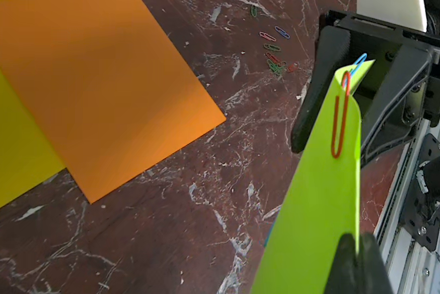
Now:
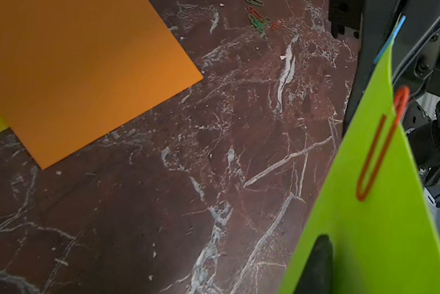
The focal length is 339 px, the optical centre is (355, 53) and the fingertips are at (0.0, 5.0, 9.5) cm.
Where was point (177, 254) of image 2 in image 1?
[202, 282]
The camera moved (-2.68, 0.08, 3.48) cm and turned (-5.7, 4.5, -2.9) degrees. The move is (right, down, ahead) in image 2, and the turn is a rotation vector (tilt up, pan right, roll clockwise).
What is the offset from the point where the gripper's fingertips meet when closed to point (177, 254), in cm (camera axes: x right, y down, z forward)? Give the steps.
Same point in image 1: (202, 282)
Lens distortion: small, but non-square pixels can throw off triangulation
Depth ≈ 28.8 cm
Right of the camera ≈ -15.2 cm
Down from the camera ≈ 16.0 cm
Offset = (right, down, depth) − fingertips = (-15.2, 16.0, 28.8) − (0.0, 5.0, 9.5) = (-15.2, 11.0, 19.3) cm
Would closing now pinch that exact spot? no
